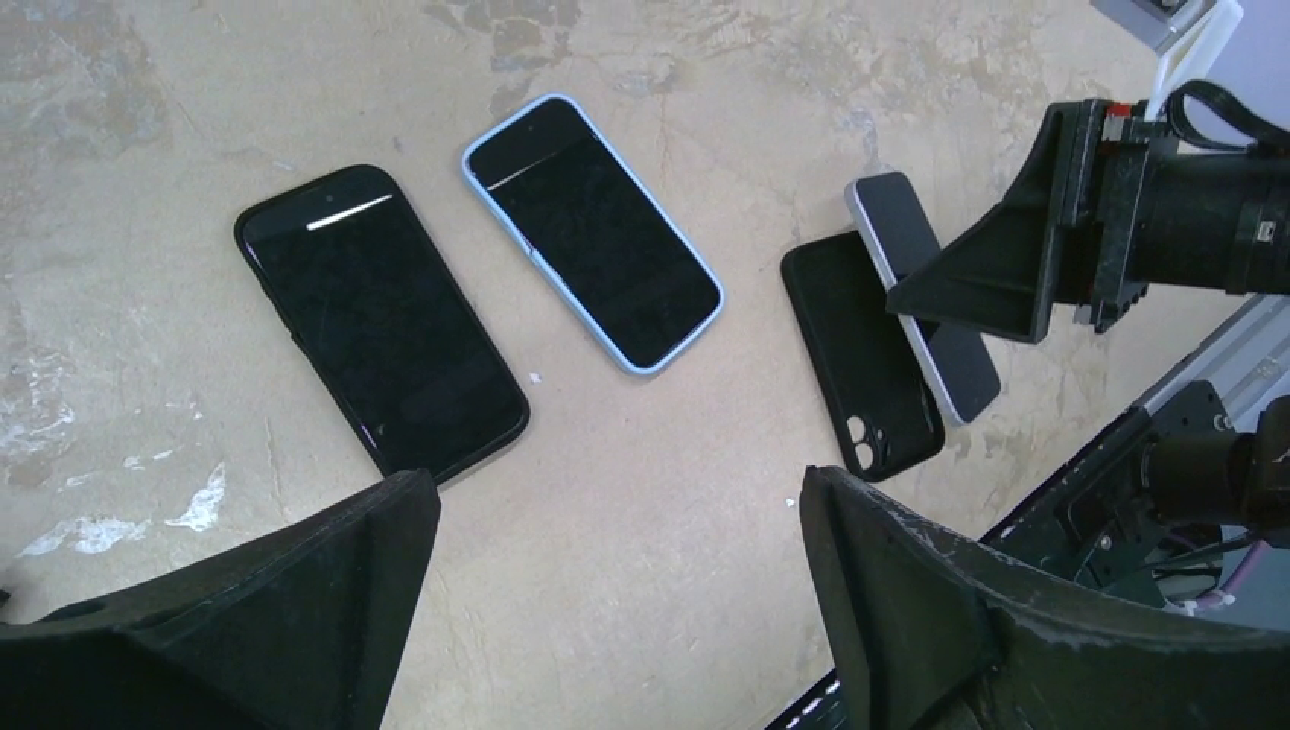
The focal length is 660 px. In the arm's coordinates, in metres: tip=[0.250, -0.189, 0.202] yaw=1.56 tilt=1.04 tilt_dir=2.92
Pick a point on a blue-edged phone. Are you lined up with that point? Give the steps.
Blue-edged phone: at (580, 213)
Where the gripper would land, going straight down: (507, 484)
Gap right in the picture ≈ 0.029 m
Gap up in the picture ≈ 0.141 m
Picture right, in the arm's axes = (cos(yaw), sin(yaw)) = (cos(1.56), sin(1.56)) = (0.011, 1.000)
Picture up, in the arm's axes = (-sin(yaw), cos(yaw)) = (-1.000, 0.011)
Move = gap right · picture right + gap up · picture up = 0.029 · (0.011, 1.000) + 0.141 · (-1.000, 0.011) = (-0.141, 0.031) m
Goal = tip + move = (0.250, -0.189) + (-0.141, 0.031) = (0.109, -0.158) m
Length of the move = √((-0.141)² + 0.031²) = 0.144 m
Lined up (within 0.02 m)? 0.144 ≥ 0.02, so no
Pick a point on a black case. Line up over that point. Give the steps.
Black case: at (857, 345)
Where the gripper would land, going straight down: (507, 484)
Gap right in the picture ≈ 0.210 m
Gap up in the picture ≈ 0.086 m
Picture right, in the arm's axes = (cos(yaw), sin(yaw)) = (cos(1.56), sin(1.56)) = (0.011, 1.000)
Picture up, in the arm's axes = (-sin(yaw), cos(yaw)) = (-1.000, 0.011)
Move = gap right · picture right + gap up · picture up = 0.210 · (0.011, 1.000) + 0.086 · (-1.000, 0.011) = (-0.084, 0.211) m
Goal = tip + move = (0.250, -0.189) + (-0.084, 0.211) = (0.166, 0.022) m
Length of the move = √((-0.084)² + 0.211²) = 0.227 m
Lined up already (within 0.02 m)? 0.227 ≥ 0.02, so no
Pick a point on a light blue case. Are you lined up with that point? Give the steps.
Light blue case: at (499, 213)
Where the gripper would land, going straight down: (507, 484)
Gap right in the picture ≈ -0.011 m
Gap up in the picture ≈ 0.136 m
Picture right, in the arm's axes = (cos(yaw), sin(yaw)) = (cos(1.56), sin(1.56)) = (0.011, 1.000)
Picture up, in the arm's axes = (-sin(yaw), cos(yaw)) = (-1.000, 0.011)
Move = gap right · picture right + gap up · picture up = -0.011 · (0.011, 1.000) + 0.136 · (-1.000, 0.011) = (-0.136, -0.010) m
Goal = tip + move = (0.250, -0.189) + (-0.136, -0.010) = (0.114, -0.199) m
Length of the move = √((-0.136)² + (-0.010)²) = 0.136 m
Lined up (within 0.02 m)? 0.136 ≥ 0.02, so no
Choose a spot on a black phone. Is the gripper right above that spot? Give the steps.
Black phone: at (333, 242)
Where the gripper would land, going straight down: (507, 484)
Gap right in the picture ≈ -0.087 m
Gap up in the picture ≈ 0.110 m
Picture right, in the arm's axes = (cos(yaw), sin(yaw)) = (cos(1.56), sin(1.56)) = (0.011, 1.000)
Picture up, in the arm's axes = (-sin(yaw), cos(yaw)) = (-1.000, 0.011)
Move = gap right · picture right + gap up · picture up = -0.087 · (0.011, 1.000) + 0.110 · (-1.000, 0.011) = (-0.111, -0.086) m
Goal = tip + move = (0.250, -0.189) + (-0.111, -0.086) = (0.139, -0.275) m
Length of the move = √((-0.111)² + (-0.086)²) = 0.140 m
Lined up (within 0.02 m)? 0.140 ≥ 0.02, so no
